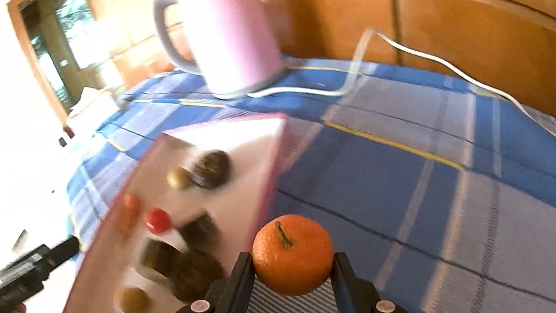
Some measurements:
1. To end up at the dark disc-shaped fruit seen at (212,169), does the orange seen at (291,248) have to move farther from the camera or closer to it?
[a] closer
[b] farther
b
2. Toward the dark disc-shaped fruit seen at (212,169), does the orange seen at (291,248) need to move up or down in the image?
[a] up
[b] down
a
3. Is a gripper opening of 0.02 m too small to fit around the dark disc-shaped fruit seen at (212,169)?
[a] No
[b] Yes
b
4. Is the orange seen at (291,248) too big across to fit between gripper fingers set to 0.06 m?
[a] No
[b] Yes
a
